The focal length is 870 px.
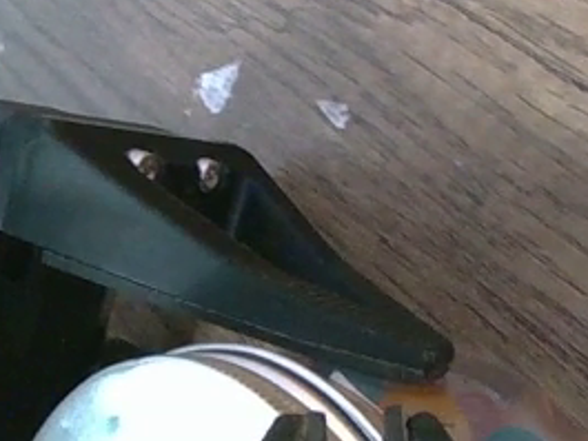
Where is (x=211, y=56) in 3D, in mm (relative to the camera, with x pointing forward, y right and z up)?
(225, -21, 43)

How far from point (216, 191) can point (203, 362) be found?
6.4 centimetres

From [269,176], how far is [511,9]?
6.2cm

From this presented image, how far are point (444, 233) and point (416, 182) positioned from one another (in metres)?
0.01

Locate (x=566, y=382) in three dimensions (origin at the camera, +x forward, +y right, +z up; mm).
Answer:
(149, 47, -28)

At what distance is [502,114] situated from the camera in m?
0.16

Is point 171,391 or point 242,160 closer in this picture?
point 171,391

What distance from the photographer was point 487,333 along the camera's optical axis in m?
0.16

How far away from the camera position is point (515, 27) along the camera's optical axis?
0.530 ft

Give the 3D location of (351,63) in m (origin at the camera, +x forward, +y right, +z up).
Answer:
(0.190, 0.013, 0.035)

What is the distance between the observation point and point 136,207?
0.14 m

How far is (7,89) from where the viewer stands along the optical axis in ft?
0.99

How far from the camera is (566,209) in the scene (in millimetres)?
151

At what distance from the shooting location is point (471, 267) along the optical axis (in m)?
0.16

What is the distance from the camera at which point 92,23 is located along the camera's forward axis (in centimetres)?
26.8

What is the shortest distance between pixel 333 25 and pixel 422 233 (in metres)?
0.06

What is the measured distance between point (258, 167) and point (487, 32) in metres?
0.06

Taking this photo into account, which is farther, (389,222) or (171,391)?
(389,222)

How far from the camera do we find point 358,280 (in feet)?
0.55

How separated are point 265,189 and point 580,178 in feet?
0.21
